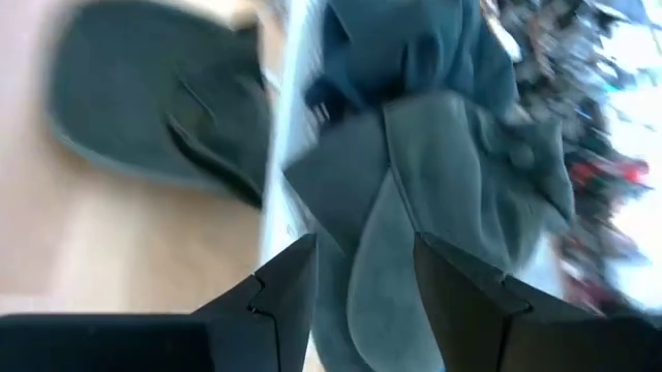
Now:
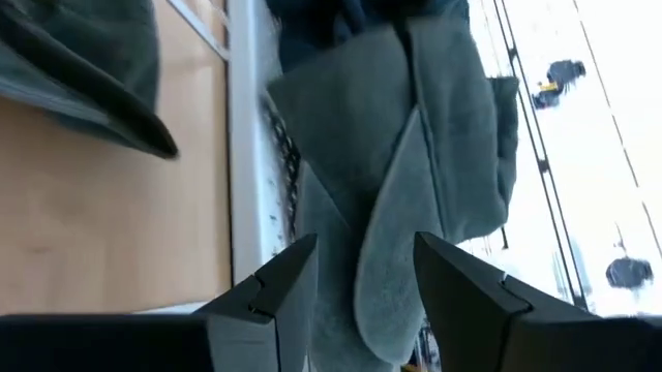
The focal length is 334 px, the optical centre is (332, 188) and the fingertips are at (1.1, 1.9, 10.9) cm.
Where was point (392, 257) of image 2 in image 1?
[377, 289]
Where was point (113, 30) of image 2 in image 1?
[238, 135]
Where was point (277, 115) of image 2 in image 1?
[292, 188]
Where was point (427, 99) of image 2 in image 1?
[398, 162]
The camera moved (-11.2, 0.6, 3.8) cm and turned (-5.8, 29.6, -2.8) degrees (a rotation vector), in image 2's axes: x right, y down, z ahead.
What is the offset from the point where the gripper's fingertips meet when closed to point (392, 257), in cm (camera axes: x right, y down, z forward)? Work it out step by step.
Same point in image 1: (377, 289)
Lens distortion: small
Corrected for the turn = (377, 289) rotated by (5.8, -29.6, 2.8) degrees = (194, 256)
Parallax in x = 194 − 392 = -198 px
Pixels from centre = 194 − 332 = -138 px
Depth = (focal length × move right − pixels from centre × move ahead) / parallax = (334 × (-11.2) − (-138) × 3.8) / (-198) = (-3740.8 − (-524.4)) / (-198) = -3216.4 / (-198) = 16.2 cm
Right of the camera = (x − centre x) × depth / focal length = (392 − 332) × 16.2 / 334 = 2.9 cm
Down from the camera = (y − centre y) × depth / focal length = (257 − 188) × 16.2 / 334 = 3.3 cm
Offset = (right, down, depth) − fingertips = (2.9, 3.3, 16.2) − (1.1, 1.9, 10.9) = (1.8, 1.4, 5.3) cm
Is that point where the fingertips would close? no
